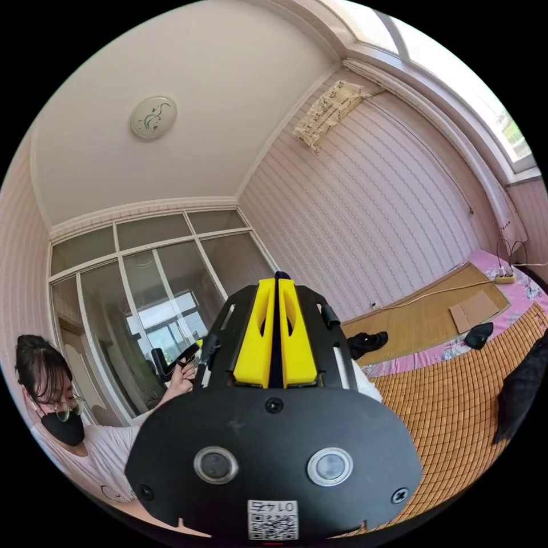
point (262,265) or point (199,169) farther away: Point (262,265).
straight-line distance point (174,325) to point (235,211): 2.01 m.
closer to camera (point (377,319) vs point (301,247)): Point (377,319).
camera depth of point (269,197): 2.13 m.
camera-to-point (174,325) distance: 1.48 m.
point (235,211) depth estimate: 2.55 m.
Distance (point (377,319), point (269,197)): 2.07 m.
